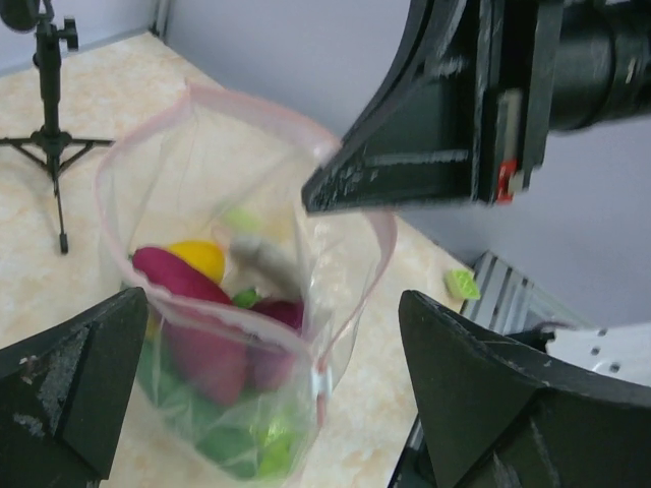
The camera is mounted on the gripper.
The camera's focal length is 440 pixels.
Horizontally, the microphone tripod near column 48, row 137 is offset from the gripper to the left.
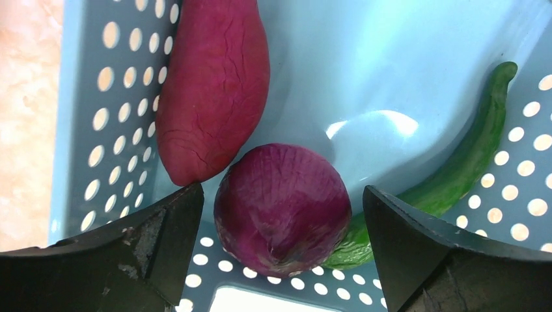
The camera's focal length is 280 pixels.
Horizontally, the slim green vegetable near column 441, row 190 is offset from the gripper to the right.
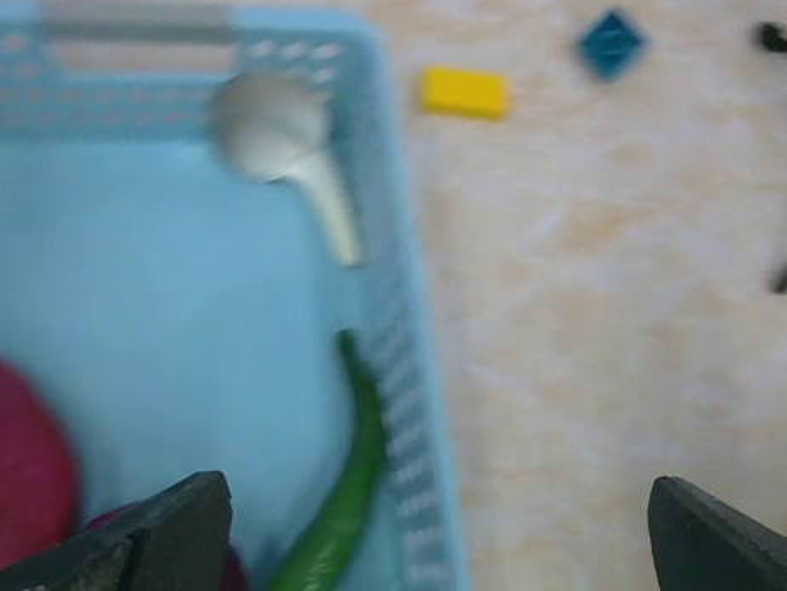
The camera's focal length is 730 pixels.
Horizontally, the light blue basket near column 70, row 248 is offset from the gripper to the left.
